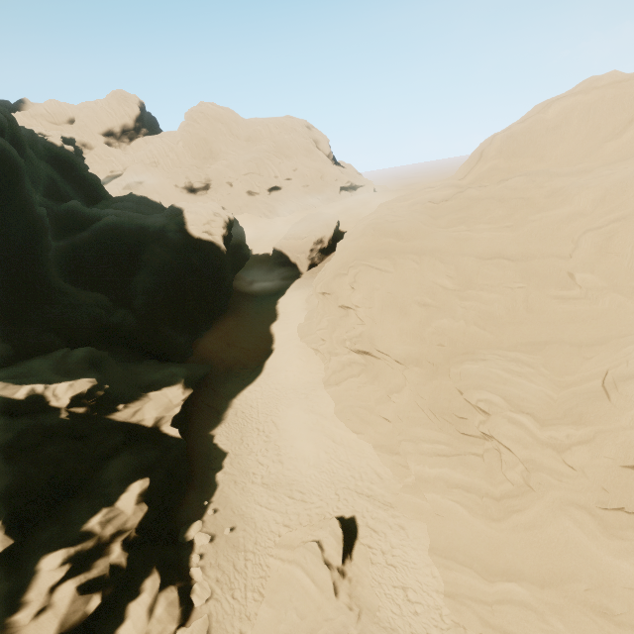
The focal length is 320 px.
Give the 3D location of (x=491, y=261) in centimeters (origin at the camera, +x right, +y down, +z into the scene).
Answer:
(805, -258, 1459)

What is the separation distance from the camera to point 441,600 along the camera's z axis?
11.4m

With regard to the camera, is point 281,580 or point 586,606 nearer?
point 586,606

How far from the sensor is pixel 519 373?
12.1 meters

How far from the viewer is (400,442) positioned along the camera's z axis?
50.9ft

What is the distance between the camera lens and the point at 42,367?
17984mm

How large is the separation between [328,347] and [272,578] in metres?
12.8

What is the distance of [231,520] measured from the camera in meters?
15.5

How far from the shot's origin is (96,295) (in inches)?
1063

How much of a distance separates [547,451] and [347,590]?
8.76m

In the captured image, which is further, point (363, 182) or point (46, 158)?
point (363, 182)

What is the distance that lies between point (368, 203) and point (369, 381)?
45539mm

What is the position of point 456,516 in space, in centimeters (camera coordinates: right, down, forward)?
(545, 782, 1241)

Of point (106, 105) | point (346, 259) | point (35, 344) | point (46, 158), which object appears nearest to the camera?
point (346, 259)

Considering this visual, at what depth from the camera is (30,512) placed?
11578mm

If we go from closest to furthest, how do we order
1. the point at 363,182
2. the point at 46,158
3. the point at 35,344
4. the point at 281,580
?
the point at 281,580 → the point at 35,344 → the point at 46,158 → the point at 363,182

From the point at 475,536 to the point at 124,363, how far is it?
24.5 m

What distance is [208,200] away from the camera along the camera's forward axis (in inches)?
2687

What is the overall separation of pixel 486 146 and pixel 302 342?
1812 centimetres

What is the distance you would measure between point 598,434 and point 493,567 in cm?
604

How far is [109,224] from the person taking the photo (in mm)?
30797

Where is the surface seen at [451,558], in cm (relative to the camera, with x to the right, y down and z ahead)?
(501, 900, 1183)
